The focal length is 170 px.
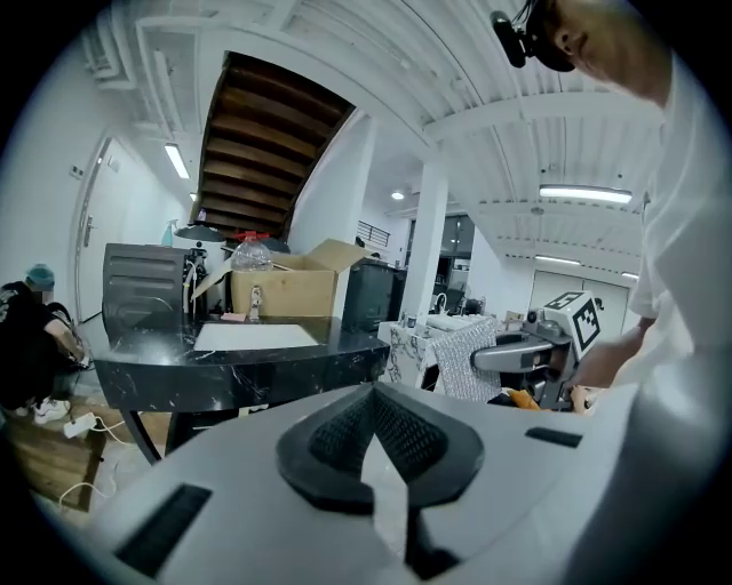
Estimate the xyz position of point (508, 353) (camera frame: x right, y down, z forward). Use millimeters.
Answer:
(166, 70, 167)

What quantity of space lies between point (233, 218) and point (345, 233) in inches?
77.64

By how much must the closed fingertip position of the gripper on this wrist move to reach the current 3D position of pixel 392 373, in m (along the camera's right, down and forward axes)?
(0.182, 0.554, 1.161)

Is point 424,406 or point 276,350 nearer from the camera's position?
point 424,406

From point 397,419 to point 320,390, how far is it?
56.9 cm

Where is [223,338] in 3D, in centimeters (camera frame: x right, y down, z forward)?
(-50.8, 15.3, 49.2)

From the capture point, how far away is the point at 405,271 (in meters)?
1.992

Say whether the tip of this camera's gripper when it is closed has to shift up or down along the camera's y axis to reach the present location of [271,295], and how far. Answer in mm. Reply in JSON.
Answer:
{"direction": "up", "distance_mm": 53}

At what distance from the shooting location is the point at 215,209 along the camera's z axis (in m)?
1.702

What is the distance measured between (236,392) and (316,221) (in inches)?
71.68

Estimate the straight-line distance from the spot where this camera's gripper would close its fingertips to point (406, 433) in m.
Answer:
0.042

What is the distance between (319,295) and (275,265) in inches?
15.62

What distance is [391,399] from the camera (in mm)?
88

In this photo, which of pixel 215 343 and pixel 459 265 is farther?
pixel 459 265

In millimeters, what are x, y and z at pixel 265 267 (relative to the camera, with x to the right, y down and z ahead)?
(-616, -165, 943)

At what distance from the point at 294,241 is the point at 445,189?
2.104 m

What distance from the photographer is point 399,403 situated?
0.265 ft

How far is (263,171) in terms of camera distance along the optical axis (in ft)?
5.333

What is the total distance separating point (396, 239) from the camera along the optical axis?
654.1cm

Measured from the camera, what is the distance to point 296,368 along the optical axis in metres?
0.485

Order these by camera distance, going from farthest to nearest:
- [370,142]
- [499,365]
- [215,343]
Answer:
[370,142] → [215,343] → [499,365]

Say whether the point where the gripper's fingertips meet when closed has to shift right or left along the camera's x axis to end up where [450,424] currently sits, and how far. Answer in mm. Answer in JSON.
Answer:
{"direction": "right", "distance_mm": 25}

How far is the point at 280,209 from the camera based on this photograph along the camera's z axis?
212.1 cm

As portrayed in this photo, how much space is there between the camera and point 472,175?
6.369 ft

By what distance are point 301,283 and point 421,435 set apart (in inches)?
37.11

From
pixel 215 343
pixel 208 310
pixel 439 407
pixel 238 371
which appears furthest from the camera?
pixel 208 310
